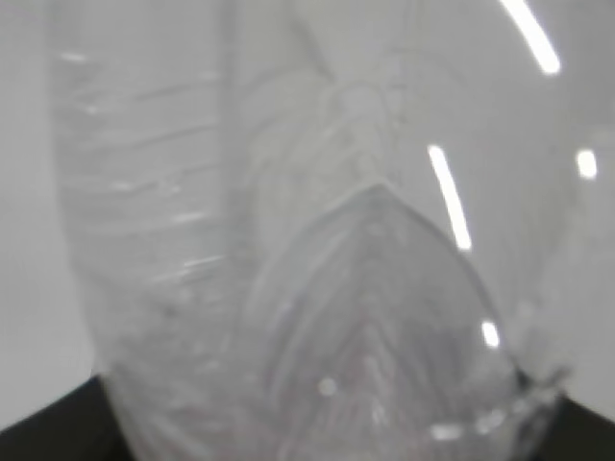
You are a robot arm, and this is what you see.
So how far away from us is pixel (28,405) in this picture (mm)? Its depth is about 410 millimeters.
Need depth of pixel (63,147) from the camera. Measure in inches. It's roughly 16.0 inches from the lens.
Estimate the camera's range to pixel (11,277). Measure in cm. I'd say 37.5 centimeters.
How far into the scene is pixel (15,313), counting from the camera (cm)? It's 38.4 centimeters away.
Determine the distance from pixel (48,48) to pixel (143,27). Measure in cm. Looks like 8.1 centimeters.
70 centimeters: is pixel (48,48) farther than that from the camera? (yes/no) no
